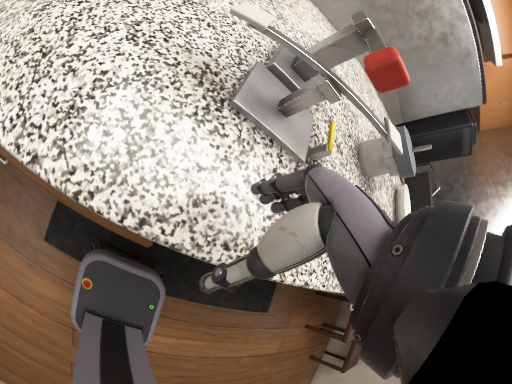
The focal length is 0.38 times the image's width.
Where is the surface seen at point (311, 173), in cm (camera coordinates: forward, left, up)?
(10.8, -3.2, 1.1)

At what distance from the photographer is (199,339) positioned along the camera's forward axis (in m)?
0.980

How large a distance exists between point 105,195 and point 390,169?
58.8 centimetres

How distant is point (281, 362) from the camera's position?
4.524 ft

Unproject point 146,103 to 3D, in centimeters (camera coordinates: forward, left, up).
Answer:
(16.7, 11.5, 9.3)

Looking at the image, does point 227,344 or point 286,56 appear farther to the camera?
point 227,344

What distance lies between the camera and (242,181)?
0.772 ft

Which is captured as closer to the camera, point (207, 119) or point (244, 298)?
point (207, 119)

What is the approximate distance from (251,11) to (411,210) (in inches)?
47.59

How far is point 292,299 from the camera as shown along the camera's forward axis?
1.534 meters

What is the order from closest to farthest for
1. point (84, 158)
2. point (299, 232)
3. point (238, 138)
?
point (299, 232) < point (84, 158) < point (238, 138)

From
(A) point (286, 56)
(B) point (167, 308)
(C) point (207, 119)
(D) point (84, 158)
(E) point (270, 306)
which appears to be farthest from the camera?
(E) point (270, 306)

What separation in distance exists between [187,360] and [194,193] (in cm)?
137.6

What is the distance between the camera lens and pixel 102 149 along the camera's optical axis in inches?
5.45

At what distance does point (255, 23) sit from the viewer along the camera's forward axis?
0.146 meters

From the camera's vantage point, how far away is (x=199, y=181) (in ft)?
0.657

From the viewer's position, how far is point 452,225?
0.030 m

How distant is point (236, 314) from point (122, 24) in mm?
1499

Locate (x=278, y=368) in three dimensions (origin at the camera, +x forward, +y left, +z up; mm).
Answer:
(1348, -222, -1742)

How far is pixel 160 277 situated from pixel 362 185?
89.4 centimetres

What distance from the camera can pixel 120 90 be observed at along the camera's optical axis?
0.487ft

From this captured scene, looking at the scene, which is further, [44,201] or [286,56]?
[44,201]

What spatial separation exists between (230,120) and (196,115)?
0.046 m
